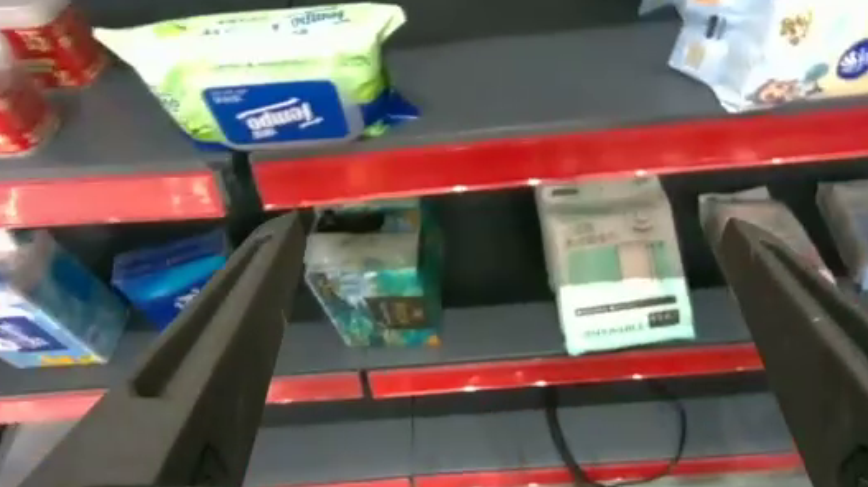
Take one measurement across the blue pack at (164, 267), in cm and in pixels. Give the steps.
Physical span ~ 12.6 cm
Edges: (132, 300), (197, 235)
Span in the image = sqrt((197 - 132)**2 + (300 - 235)**2) = 92 px
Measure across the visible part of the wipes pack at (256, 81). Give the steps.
Physical span ~ 9.7 cm
Edges: (251, 13), (261, 147)
Span in the image = sqrt((261 - 251)**2 + (147 - 13)**2) = 134 px
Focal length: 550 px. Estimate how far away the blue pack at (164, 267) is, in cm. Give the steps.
Depth = focal length * physical span / span in the image = 550 * 12.6 / 92 = 75.3 cm
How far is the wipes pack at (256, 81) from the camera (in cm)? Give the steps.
Depth = focal length * physical span / span in the image = 550 * 9.7 / 134 = 39.8 cm
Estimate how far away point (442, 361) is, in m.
0.740
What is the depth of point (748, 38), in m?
0.371
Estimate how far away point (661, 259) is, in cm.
73.0
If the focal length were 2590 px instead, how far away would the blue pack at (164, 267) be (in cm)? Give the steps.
Depth = focal length * physical span / span in the image = 2590 * 12.6 / 92 = 354.7 cm
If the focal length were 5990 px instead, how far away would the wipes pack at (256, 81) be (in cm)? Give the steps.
Depth = focal length * physical span / span in the image = 5990 * 9.7 / 134 = 433.6 cm
